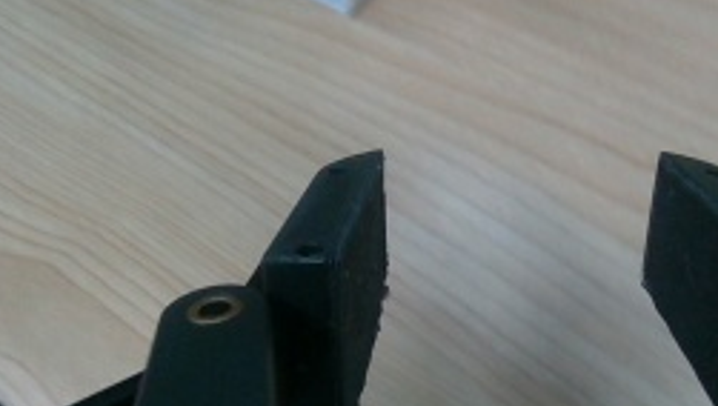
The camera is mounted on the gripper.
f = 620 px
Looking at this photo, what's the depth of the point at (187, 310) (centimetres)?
7.3 centimetres
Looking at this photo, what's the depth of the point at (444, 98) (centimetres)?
19.4 centimetres
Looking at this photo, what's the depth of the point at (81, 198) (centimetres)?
19.2 centimetres
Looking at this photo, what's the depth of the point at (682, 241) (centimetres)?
8.4 centimetres
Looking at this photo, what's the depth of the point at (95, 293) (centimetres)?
17.5 centimetres
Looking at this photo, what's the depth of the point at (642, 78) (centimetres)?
18.9 centimetres
